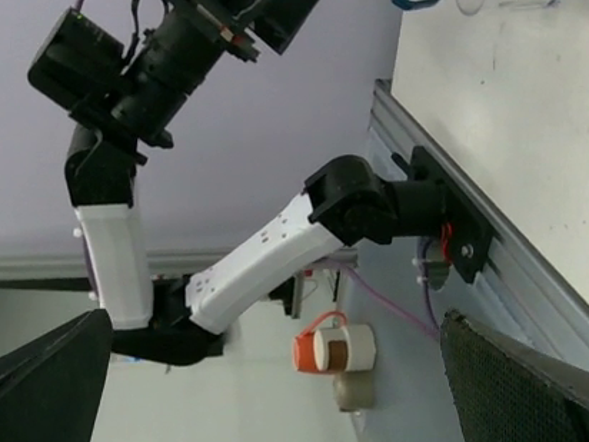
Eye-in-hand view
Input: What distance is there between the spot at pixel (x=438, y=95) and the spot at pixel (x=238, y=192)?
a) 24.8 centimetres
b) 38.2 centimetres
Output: b)
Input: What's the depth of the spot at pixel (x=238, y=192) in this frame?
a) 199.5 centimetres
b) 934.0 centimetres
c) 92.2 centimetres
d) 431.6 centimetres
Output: c)
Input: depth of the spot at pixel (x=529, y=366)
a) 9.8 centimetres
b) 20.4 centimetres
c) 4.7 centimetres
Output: a)
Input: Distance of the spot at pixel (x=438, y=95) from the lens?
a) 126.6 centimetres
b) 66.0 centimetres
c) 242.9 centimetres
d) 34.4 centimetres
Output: b)
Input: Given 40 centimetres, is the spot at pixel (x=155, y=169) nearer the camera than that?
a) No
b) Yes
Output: a)
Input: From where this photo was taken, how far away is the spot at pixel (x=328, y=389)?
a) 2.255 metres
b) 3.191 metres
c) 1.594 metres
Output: b)
